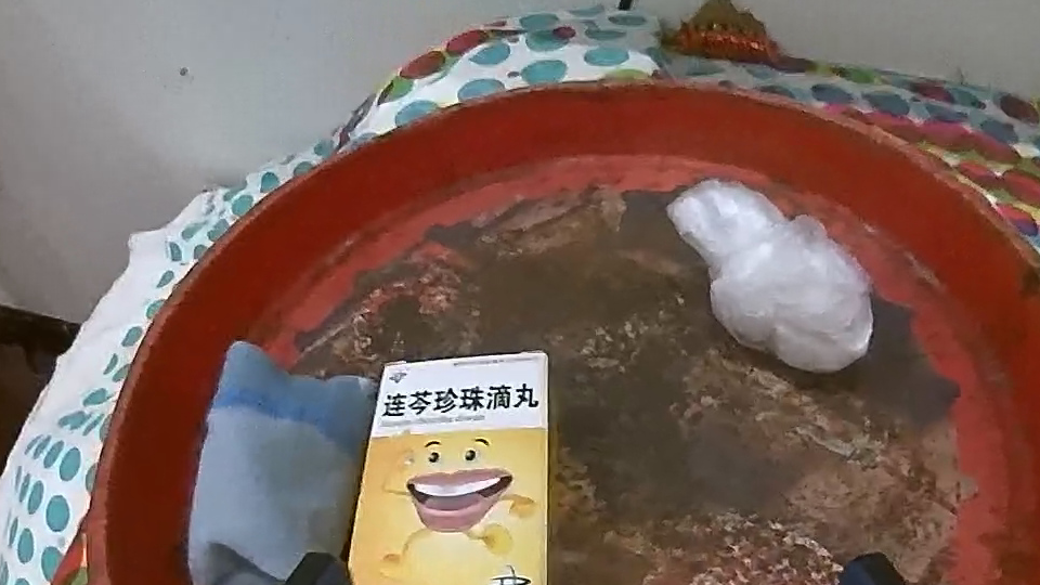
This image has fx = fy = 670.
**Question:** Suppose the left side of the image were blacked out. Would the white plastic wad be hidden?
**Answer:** no

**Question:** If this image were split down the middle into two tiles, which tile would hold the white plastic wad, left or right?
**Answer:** right

